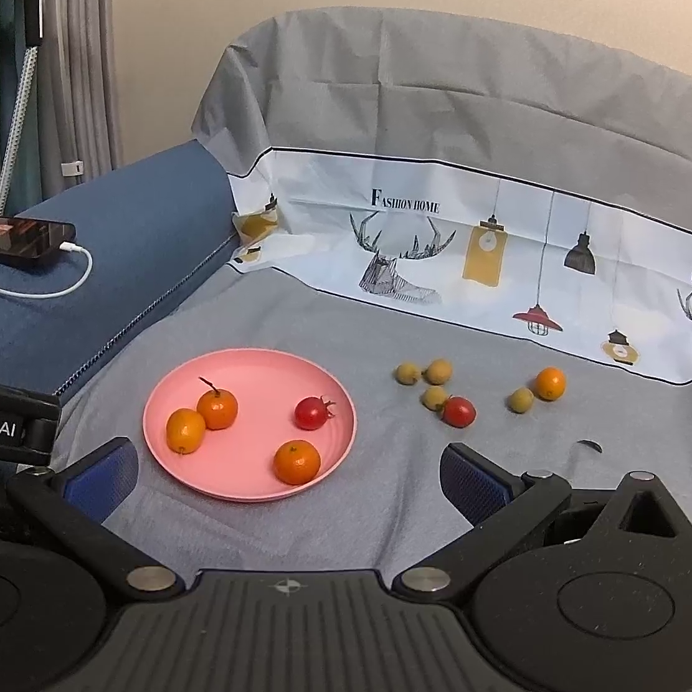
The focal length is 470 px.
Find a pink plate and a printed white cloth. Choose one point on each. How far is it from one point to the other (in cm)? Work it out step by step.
Pink plate: pixel (245, 363), depth ~ 50.6 cm
Printed white cloth: pixel (544, 266), depth ~ 67.7 cm
Gap across the image ~ 48.5 cm
Depth gap = 67.7 - 50.6 = 17.1 cm
Total distance = sqrt(gap across the image**2 + depth gap**2) = sqrt(48.5**2 + 17.1**2) = 51.4 cm
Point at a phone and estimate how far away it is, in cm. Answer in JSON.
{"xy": [5, 236], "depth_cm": 40.0}
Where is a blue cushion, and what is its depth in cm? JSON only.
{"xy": [108, 266], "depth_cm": 47.2}
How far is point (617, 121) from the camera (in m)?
0.569
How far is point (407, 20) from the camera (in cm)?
62.9
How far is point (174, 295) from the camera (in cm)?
61.3
